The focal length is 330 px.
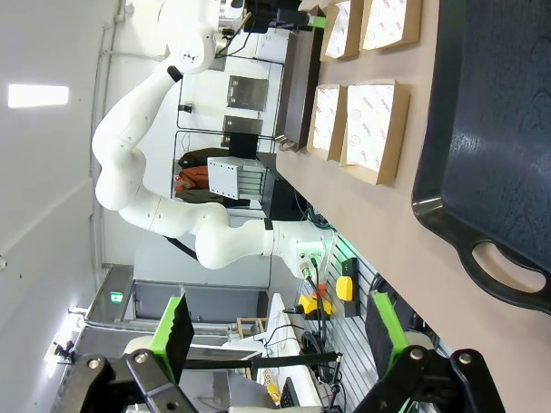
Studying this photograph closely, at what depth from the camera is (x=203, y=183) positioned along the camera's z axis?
13.752 ft

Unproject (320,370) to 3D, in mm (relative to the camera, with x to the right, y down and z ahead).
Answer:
(133, 476, 868)

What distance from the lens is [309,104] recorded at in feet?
2.579

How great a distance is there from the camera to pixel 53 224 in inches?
106.55

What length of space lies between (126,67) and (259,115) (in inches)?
73.90

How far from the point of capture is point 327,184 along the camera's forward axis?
0.674 meters

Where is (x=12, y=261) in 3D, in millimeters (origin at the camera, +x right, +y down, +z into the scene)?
(-2053, 428, 1960)

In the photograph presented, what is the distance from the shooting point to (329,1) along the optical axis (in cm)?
70.1

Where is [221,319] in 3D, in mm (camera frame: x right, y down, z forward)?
(-840, 1741, 4845)

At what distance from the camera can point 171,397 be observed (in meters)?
0.072

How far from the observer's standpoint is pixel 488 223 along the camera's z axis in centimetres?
26.1

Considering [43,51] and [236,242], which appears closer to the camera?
[236,242]

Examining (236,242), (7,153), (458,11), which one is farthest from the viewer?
(7,153)

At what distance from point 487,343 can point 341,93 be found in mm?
469

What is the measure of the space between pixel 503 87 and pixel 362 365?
2.259 ft

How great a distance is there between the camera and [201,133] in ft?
13.547

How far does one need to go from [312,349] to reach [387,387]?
938 mm

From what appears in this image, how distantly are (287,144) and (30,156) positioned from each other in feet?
7.969

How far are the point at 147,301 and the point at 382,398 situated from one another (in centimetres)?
508.8

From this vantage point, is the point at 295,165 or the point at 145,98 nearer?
the point at 145,98

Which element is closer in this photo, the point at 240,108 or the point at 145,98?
the point at 145,98

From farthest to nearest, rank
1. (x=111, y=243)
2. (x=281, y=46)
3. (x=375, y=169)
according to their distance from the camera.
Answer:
(x=111, y=243)
(x=281, y=46)
(x=375, y=169)

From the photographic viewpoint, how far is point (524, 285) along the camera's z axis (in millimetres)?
211
